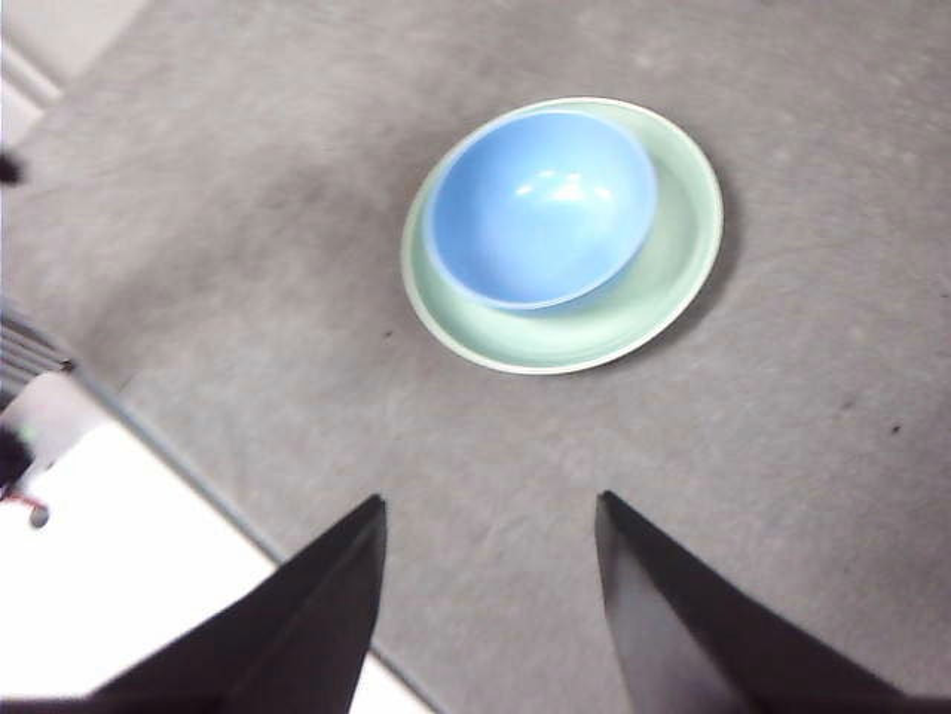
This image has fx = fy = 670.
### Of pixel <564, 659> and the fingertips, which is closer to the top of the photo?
The fingertips

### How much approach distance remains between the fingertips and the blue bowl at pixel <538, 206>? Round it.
35 cm

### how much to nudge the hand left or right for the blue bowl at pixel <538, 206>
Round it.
Right 3 cm

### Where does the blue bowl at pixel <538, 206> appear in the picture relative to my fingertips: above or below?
Above

